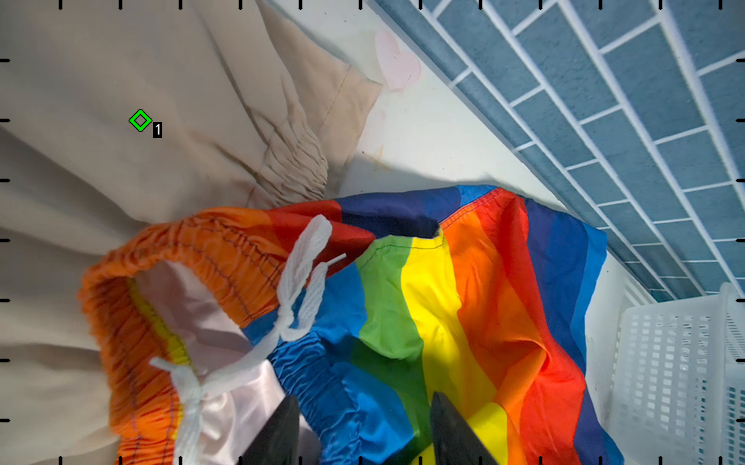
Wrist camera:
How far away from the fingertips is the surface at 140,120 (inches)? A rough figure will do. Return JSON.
{"estimate_in": 6}
